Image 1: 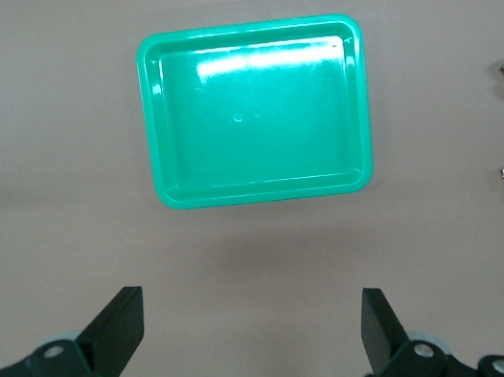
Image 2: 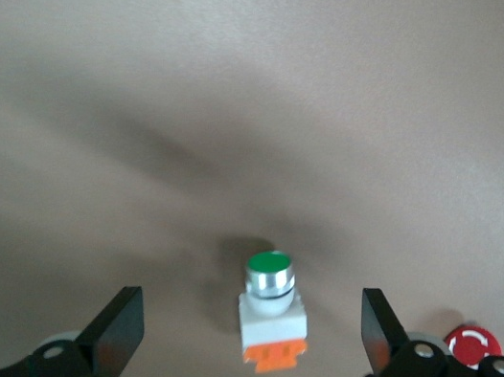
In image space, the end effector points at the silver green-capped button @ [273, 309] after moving down.
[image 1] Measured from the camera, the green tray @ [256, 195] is 56.1 cm away.
